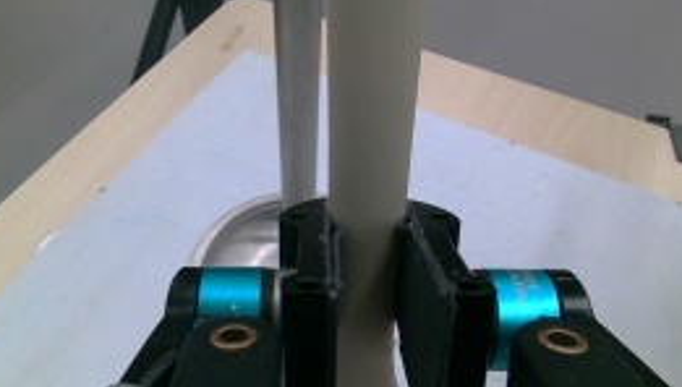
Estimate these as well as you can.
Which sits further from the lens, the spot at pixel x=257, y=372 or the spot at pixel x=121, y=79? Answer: The spot at pixel x=121, y=79
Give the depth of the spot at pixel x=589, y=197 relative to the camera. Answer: 432 mm
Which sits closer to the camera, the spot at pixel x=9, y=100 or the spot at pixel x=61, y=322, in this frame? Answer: The spot at pixel x=61, y=322
